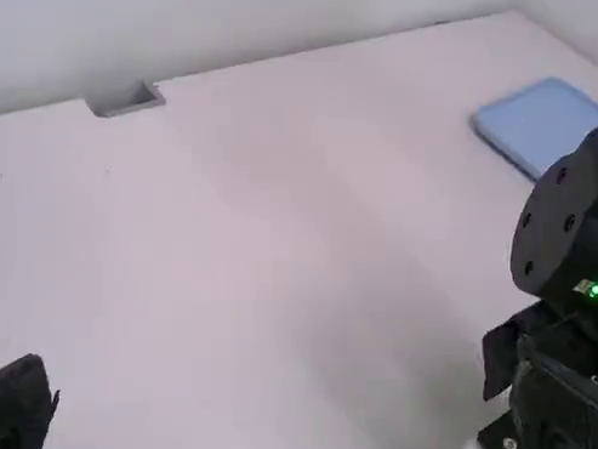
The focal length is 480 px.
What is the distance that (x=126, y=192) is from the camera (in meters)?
0.352

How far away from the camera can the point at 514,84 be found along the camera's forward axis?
68.6 cm

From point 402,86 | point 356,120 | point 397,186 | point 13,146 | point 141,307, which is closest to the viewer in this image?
point 141,307

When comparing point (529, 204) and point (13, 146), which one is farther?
point (13, 146)

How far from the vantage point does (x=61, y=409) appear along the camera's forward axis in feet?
0.823

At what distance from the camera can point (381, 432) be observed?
0.302 m

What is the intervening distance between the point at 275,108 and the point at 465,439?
0.329 meters

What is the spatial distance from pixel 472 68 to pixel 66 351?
63.1cm

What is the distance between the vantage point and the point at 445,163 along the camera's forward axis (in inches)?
19.93

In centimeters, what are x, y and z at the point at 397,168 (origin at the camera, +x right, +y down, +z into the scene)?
(9.7, -5.7, 47.5)

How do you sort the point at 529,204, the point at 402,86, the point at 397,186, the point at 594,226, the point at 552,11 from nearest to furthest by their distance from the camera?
1. the point at 594,226
2. the point at 529,204
3. the point at 397,186
4. the point at 402,86
5. the point at 552,11

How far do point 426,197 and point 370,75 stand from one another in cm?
19.4

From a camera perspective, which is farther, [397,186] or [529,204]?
[397,186]

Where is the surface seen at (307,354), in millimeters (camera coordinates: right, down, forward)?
(5, 86, 318)

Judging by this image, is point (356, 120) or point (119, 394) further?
point (356, 120)

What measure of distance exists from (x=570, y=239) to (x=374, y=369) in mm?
190

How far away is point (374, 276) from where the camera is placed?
379 millimetres

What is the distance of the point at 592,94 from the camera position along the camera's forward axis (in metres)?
0.741

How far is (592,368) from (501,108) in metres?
0.446

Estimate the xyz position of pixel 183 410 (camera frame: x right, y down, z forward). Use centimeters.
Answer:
(-6.6, 10.6, 27.1)

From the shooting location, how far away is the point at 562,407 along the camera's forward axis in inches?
3.18

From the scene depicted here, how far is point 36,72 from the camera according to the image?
1.240 ft

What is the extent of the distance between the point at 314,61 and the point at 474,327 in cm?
34.6
